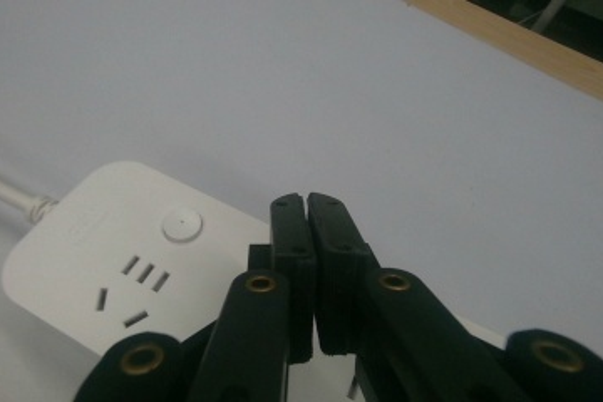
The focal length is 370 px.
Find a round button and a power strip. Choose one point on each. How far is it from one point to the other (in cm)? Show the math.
Round button: pixel (181, 226), depth ≈ 13.4 cm
Power strip: pixel (123, 270), depth ≈ 12.5 cm
Gap across the image ≈ 2.3 cm
Depth gap = 13.4 − 12.5 = 0.9 cm
Distance = √(gap across the image² + depth gap²) = √(2.3² + 0.9²) = 2.5 cm
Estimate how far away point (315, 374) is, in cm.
9.7
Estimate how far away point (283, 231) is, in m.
0.081
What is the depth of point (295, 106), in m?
0.224
